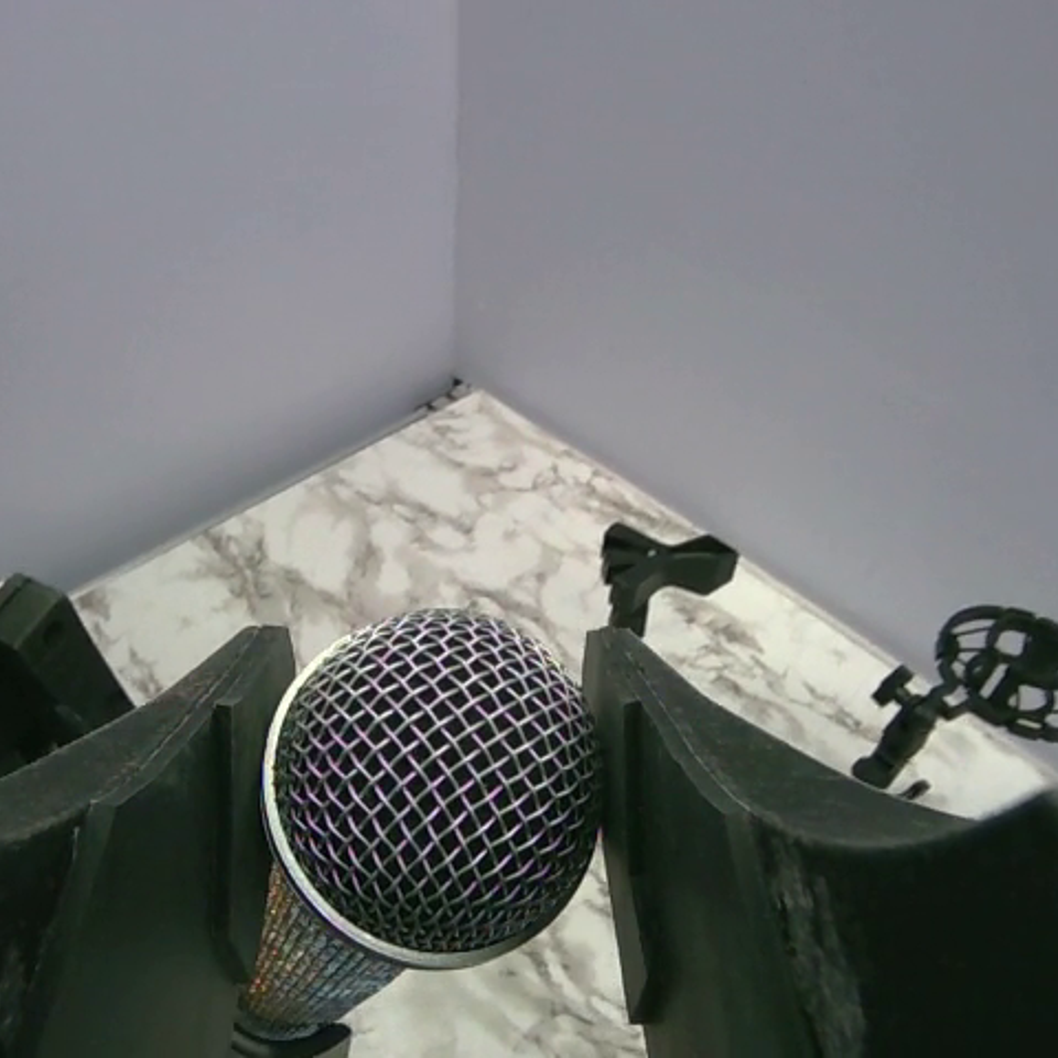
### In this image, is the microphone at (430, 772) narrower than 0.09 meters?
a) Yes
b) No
a

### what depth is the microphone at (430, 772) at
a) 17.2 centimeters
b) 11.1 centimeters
b

